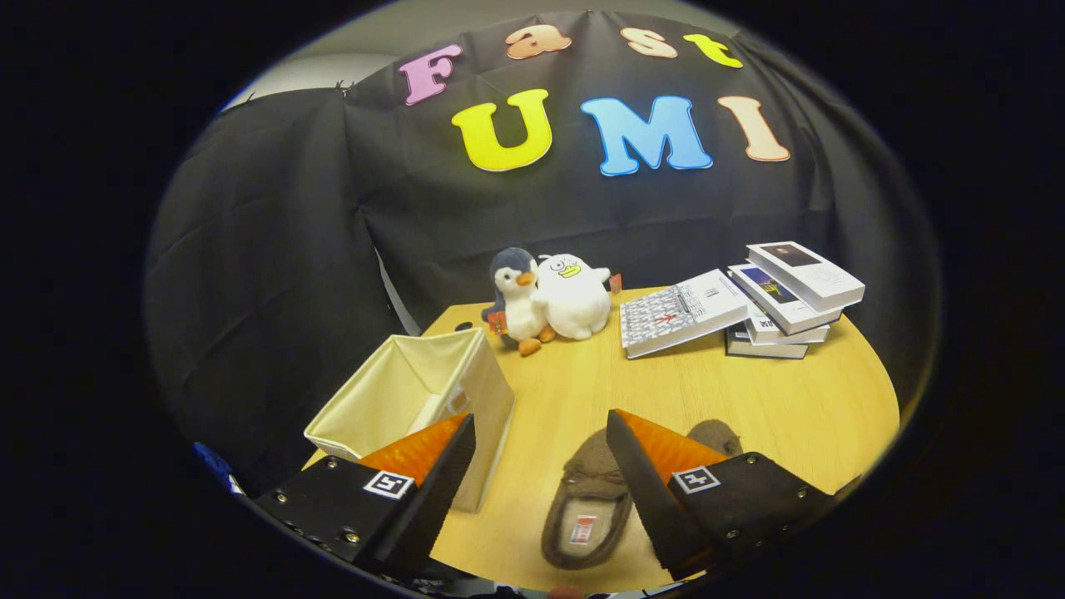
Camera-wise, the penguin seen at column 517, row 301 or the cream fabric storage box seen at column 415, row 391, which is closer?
The cream fabric storage box.

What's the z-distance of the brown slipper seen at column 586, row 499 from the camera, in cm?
Around 24.9 cm.

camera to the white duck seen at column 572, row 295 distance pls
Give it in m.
Around 0.533 m.

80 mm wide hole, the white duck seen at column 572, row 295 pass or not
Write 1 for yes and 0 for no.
0

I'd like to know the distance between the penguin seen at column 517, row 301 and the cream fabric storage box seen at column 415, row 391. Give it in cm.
Around 28.7 cm.

